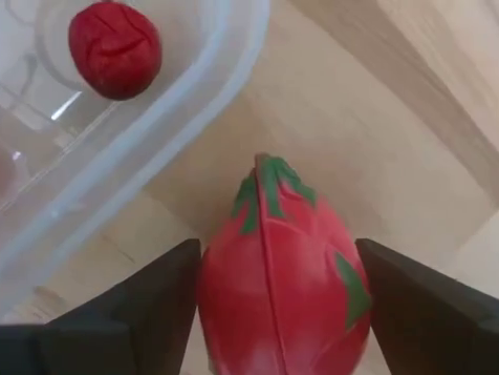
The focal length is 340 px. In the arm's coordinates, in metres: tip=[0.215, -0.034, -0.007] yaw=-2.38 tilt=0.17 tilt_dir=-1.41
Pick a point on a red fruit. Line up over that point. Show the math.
Red fruit: pixel (284, 298)
Where the gripper would land: (283, 249)
Gap right in the picture ≈ -0.006 m
Gap up in the picture ≈ 0.003 m
Picture right, in the arm's axes = (cos(yaw), sin(yaw)) = (cos(-2.38), sin(-2.38)) = (-0.724, -0.690)
Picture up, in the arm's axes = (-sin(yaw), cos(yaw)) = (0.690, -0.724)
Move = gap right × picture right + gap up × picture up = -0.006 × (-0.724, -0.690) + 0.003 × (0.690, -0.724) = (0.006, 0.002) m
Target = tip + move = (0.215, -0.034) + (0.006, 0.002) = (0.221, -0.032) m
Distance to move = √(0.006² + 0.002²) = 0.006 m
Lined up before the move (within 0.02 m)? 0.006 < 0.02, so yes
